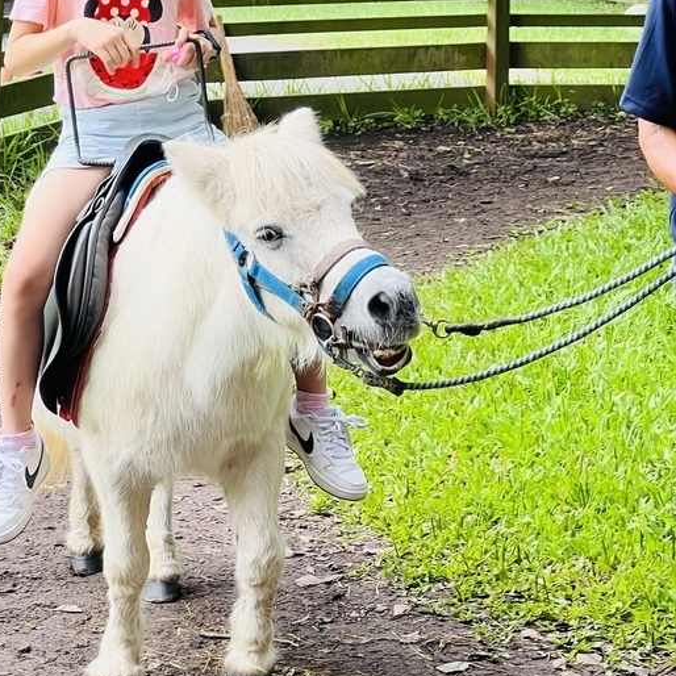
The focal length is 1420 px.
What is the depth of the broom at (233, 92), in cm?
448.8
